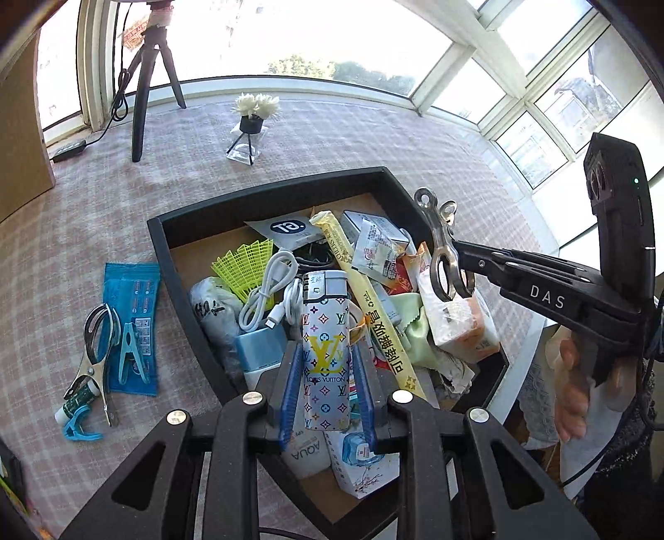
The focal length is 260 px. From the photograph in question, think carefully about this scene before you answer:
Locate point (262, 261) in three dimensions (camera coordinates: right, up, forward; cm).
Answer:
(-5.6, 1.8, 21.1)

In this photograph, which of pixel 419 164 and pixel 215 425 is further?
pixel 419 164

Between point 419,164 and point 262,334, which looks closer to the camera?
point 262,334

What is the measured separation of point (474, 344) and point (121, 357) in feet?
1.066

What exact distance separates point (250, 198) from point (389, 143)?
397mm

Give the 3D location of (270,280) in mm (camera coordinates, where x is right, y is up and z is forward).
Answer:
(-47, 1, 202)

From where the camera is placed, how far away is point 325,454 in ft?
0.590

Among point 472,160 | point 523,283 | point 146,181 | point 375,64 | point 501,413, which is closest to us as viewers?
point 523,283

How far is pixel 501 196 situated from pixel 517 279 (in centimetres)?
83.8

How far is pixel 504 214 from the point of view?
2.072 feet

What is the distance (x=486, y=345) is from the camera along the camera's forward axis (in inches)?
8.84

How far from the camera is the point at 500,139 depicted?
103.5 centimetres

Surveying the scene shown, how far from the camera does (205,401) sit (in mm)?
188

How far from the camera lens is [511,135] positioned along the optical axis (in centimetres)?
97.3

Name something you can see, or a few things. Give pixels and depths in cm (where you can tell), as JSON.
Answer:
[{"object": "flower vase", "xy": [251, 125], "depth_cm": 26.8}, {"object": "black tray", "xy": [195, 216], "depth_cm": 21.2}, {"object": "tissue pack", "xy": [461, 324], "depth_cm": 20.2}, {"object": "blue packet", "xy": [126, 290], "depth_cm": 18.8}, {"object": "metal clip", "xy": [93, 353]}, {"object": "yellow shuttlecock", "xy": [243, 266], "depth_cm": 20.6}]

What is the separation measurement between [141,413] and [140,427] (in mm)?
13

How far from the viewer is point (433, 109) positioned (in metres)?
0.755

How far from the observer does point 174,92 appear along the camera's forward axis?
0.267m
